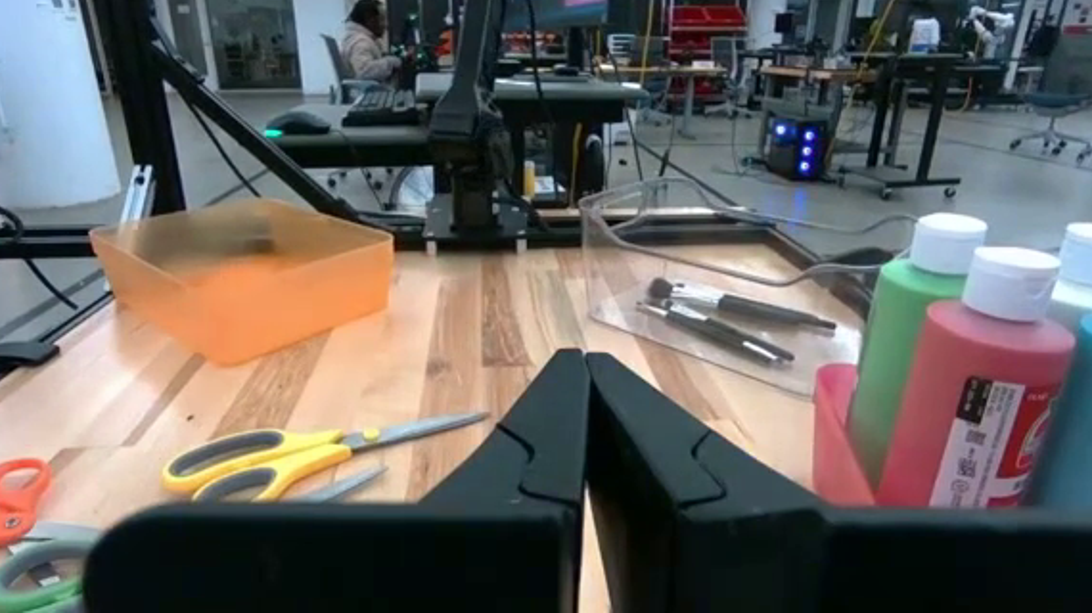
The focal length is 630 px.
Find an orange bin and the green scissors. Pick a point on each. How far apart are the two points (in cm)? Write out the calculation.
Orange bin: pixel (282, 280), depth ≈ 49.3 cm
Green scissors: pixel (56, 543), depth ≈ 31.0 cm
Offset across the image ≈ 13.6 cm
Depth offset = 49.3 − 31.0 = 18.3 cm
Distance = √(offset across the image² + depth offset²) = √(13.6² + 18.3²) = 22.8 cm
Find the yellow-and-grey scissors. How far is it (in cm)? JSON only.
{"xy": [255, 460], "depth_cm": 36.1}
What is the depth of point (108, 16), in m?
0.638
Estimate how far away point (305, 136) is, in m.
1.156
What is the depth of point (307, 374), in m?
0.476
